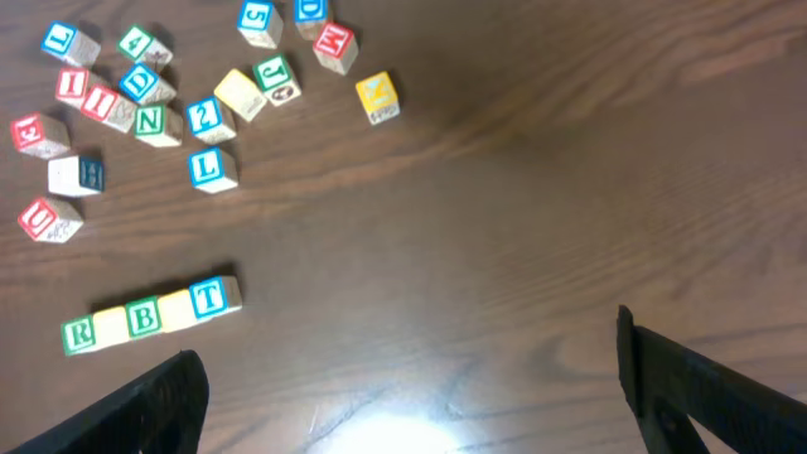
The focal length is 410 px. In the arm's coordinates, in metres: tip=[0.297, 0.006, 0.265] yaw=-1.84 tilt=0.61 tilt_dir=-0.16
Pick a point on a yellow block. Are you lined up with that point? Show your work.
Yellow block: at (178, 317)
Where the gripper would land if lowered straight down: (424, 319)
Error right in the image: about -0.211 m
Error up in the image: about 0.000 m
Image right, in the arm's axes = (cos(yaw), sin(yaw)) = (cos(-1.84), sin(-1.84)) = (-0.266, -0.964)
Image up, in the arm's axes = (-sin(yaw), cos(yaw)) = (0.964, -0.266)
Move = error right * image right + error up * image up = -0.211 * (-0.266, -0.964) + 0.000 * (0.964, -0.266) = (0.056, 0.203) m
Goal = tip + move = (0.297, 0.006) + (0.056, 0.203) = (0.353, 0.209) m
Distance to move = sqrt(0.056^2 + 0.203^2) = 0.211 m
Lined up (within 0.02 m)? 0.211 >= 0.02, so no
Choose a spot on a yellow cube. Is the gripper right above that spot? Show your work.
Yellow cube: at (376, 88)
Where the gripper would land if lowered straight down: (424, 319)
Error right in the image: about -0.042 m
Error up in the image: about 0.201 m
Image right, in the arm's axes = (cos(yaw), sin(yaw)) = (cos(-1.84), sin(-1.84)) = (-0.266, -0.964)
Image up, in the arm's axes = (-sin(yaw), cos(yaw)) = (0.964, -0.266)
Move = error right * image right + error up * image up = -0.042 * (-0.266, -0.964) + 0.201 * (0.964, -0.266) = (0.205, -0.013) m
Goal = tip + move = (0.297, 0.006) + (0.205, -0.013) = (0.502, -0.007) m
Distance to move = sqrt(0.205^2 + (-0.013)^2) = 0.205 m
Lined up (within 0.02 m)? 0.205 >= 0.02, so no
